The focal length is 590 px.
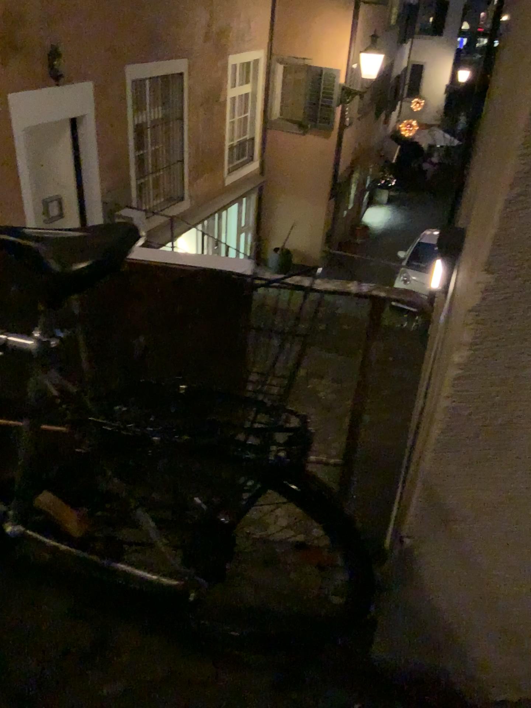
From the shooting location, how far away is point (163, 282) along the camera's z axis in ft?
3.90

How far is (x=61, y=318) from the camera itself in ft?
4.08

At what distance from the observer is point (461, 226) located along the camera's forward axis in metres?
1.83

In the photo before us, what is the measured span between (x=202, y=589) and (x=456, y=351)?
0.96 m

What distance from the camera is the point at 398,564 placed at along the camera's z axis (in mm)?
1206

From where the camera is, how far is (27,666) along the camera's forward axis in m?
1.35

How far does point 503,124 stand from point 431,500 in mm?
662

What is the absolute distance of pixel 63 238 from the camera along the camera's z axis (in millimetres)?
834

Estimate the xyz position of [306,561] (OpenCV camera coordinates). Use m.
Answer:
(0.11, 0.55, 1.50)

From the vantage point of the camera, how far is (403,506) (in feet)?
3.72

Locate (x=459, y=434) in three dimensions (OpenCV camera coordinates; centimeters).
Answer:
(33, 15, 100)

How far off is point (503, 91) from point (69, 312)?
3.04 ft

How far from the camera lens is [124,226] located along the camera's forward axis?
32.4 inches

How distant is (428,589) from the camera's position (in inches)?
47.4

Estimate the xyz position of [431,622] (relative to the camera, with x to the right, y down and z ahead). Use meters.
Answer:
(0.35, 0.58, 1.25)

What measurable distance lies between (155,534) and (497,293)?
2.55 feet
